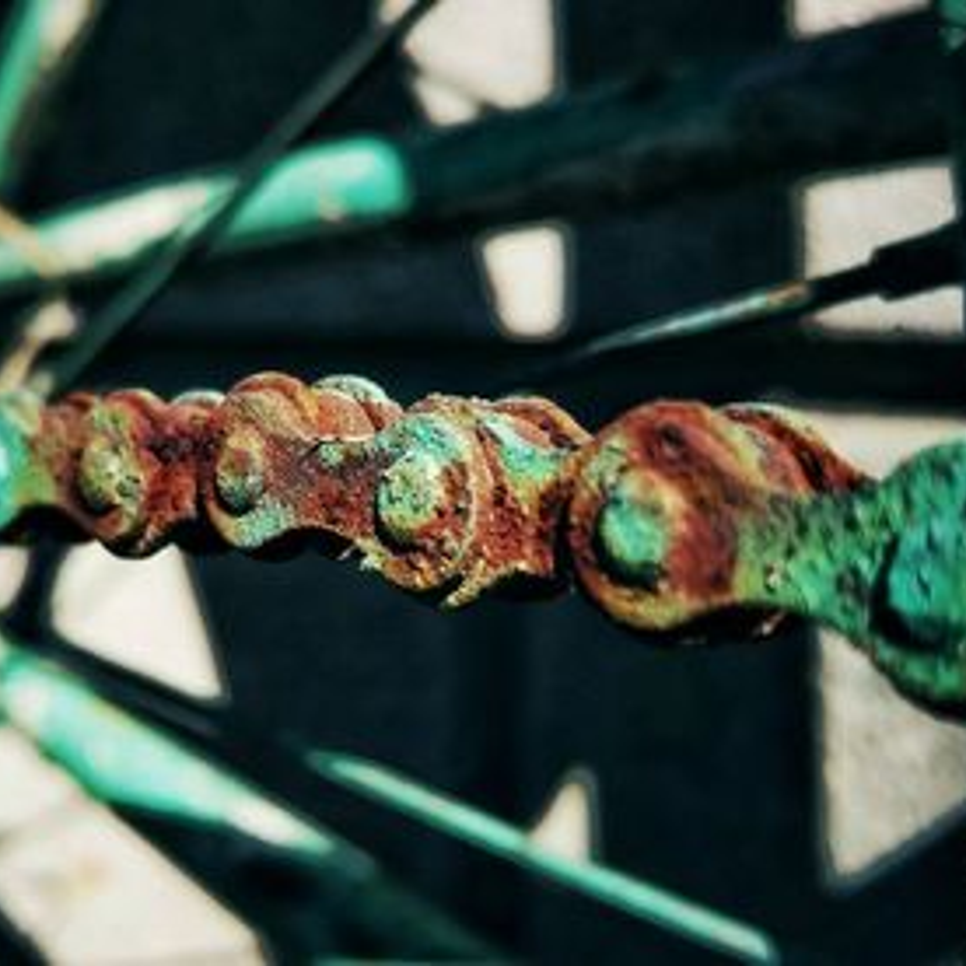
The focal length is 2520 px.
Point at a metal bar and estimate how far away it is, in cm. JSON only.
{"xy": [526, 159], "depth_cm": 50.7}
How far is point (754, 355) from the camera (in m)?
0.59
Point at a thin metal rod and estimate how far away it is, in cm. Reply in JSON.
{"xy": [775, 302], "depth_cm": 43.0}
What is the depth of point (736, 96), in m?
0.47
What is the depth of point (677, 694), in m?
0.64
